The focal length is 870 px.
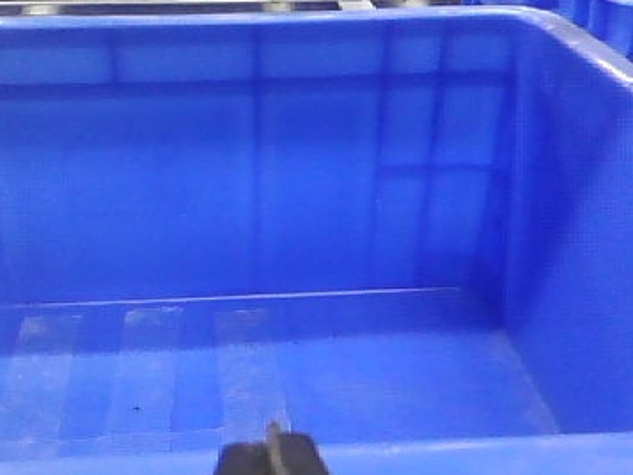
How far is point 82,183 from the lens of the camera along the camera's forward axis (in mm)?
447

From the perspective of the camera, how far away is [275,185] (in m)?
0.465

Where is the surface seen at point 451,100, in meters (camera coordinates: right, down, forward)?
(0.069, -0.071, 0.460)

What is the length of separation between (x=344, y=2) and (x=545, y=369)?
804 millimetres

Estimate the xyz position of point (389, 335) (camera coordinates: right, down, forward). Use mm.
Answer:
(39, 53, 476)

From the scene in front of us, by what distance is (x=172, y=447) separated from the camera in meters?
0.396

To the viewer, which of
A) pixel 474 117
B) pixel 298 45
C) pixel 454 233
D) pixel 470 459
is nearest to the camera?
pixel 470 459

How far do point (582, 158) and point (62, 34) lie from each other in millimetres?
243

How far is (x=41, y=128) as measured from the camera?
1.411 feet

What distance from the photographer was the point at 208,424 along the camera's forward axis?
0.410m

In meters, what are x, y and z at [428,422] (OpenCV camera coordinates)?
(0.053, 0.088, 0.418)

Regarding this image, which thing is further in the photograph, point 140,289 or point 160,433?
point 140,289

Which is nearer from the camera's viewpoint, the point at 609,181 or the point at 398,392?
the point at 609,181

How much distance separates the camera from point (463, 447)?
165mm

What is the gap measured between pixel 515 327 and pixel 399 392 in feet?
0.250

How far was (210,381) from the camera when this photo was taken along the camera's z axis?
436 mm

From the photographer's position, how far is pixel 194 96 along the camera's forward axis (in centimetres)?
43.5

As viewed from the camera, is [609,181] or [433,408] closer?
[609,181]

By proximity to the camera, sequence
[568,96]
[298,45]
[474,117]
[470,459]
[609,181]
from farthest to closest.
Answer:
1. [474,117]
2. [298,45]
3. [568,96]
4. [609,181]
5. [470,459]

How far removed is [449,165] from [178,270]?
158 millimetres

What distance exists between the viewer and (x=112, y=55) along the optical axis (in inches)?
16.48

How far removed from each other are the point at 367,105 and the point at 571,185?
0.111 meters

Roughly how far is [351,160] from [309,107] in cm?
3.9
